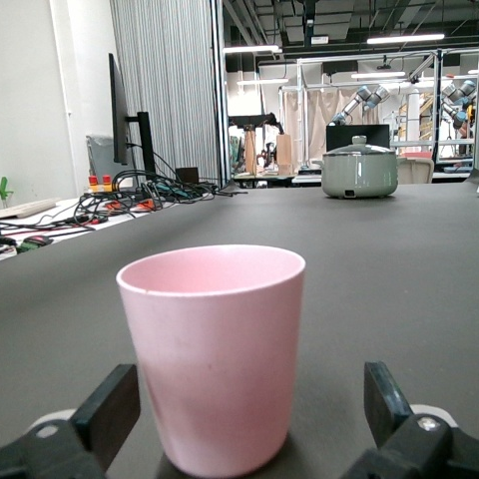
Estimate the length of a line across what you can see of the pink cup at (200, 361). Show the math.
Real size ≈ 6.0 cm
Edge pixels: (139, 361), (294, 361)
Apparent size = 294 − 139 = 155 px
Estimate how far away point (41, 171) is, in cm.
260.4
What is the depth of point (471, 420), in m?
0.177
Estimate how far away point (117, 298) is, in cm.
36.8
